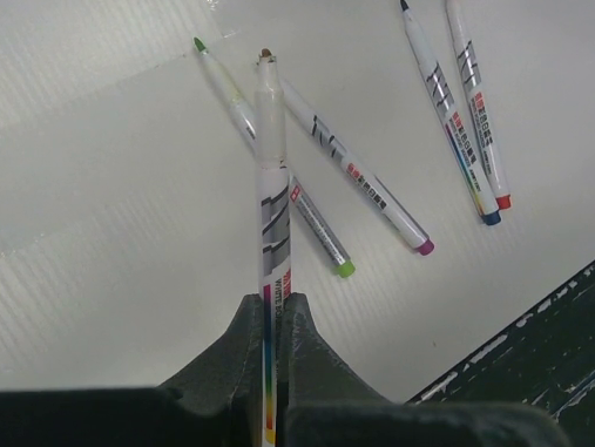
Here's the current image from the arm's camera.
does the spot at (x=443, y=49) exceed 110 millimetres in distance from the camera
yep
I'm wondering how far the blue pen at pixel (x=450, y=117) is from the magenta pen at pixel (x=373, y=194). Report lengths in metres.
approx. 0.064 metres
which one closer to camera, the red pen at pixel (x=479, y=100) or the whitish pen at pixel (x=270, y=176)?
the whitish pen
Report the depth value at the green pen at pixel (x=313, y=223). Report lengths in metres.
approx. 0.226 metres
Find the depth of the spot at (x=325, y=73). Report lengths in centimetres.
approx. 23.4 centimetres
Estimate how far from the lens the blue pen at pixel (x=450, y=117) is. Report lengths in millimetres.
approx. 251 millimetres
